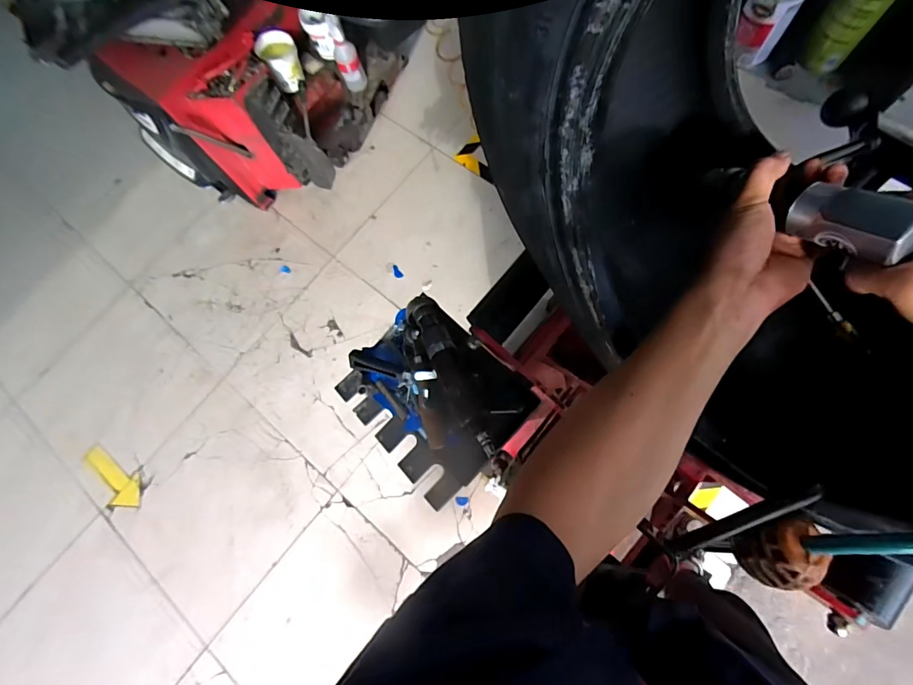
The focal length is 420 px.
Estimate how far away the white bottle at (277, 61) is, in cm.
135.5
